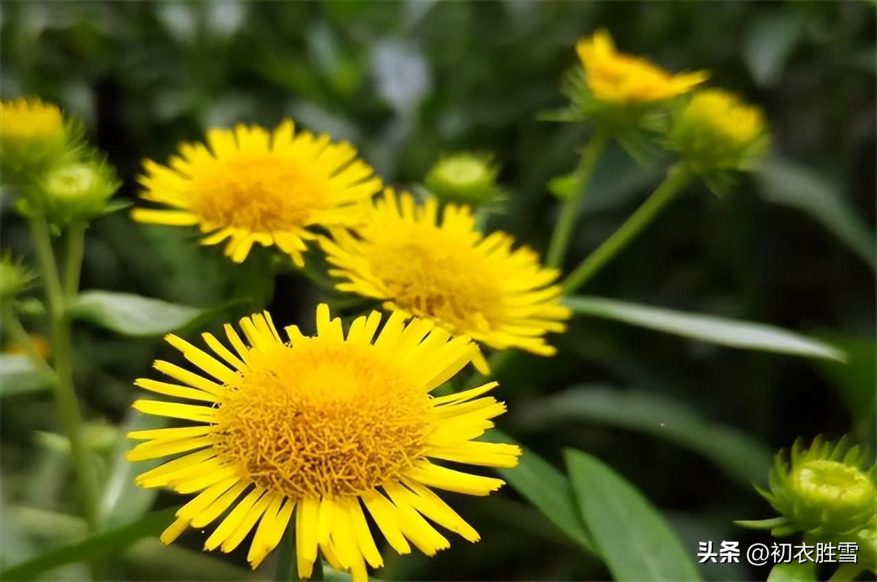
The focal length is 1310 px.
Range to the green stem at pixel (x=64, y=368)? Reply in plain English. 6.9 in or so.
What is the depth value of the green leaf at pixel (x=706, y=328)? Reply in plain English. Somewhere near 7.7 in.
